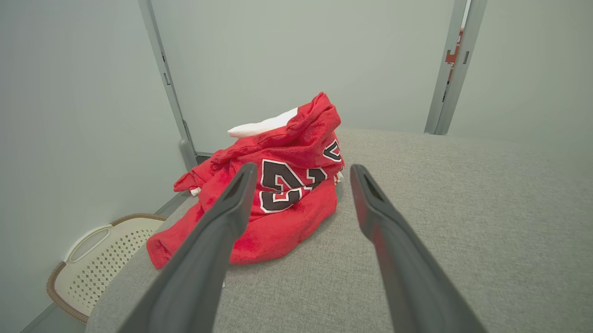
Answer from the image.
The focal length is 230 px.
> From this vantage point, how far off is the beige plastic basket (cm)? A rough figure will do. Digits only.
47
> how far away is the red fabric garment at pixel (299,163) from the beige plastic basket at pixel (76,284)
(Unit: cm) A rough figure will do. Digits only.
60
